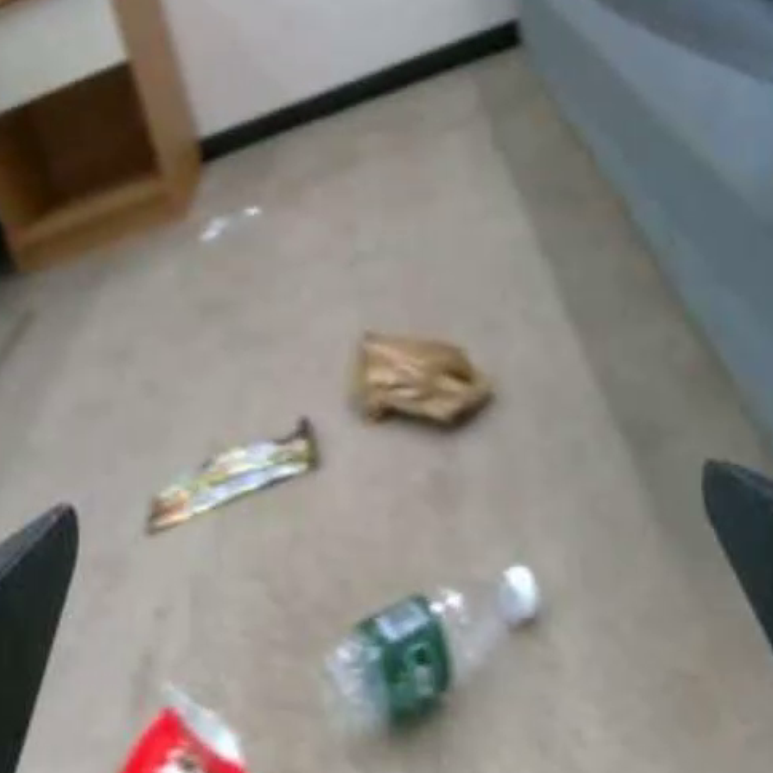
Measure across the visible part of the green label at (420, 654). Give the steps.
True span ≈ 5.4 cm
Opposite edges: (377, 670), (446, 645)
Span in pixels = √((446 − 377)² + (670 − 645)²) = 73 px
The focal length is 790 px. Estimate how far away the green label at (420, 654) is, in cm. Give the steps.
Depth = focal length × true span ÷ span in pixels = 790 × 5.4 ÷ 73 = 58.4 cm
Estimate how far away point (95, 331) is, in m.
1.412
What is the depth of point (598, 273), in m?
1.003
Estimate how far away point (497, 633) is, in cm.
63.1
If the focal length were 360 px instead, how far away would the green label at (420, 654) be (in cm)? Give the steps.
Depth = focal length × true span ÷ span in pixels = 360 × 5.4 ÷ 73 = 26.6 cm
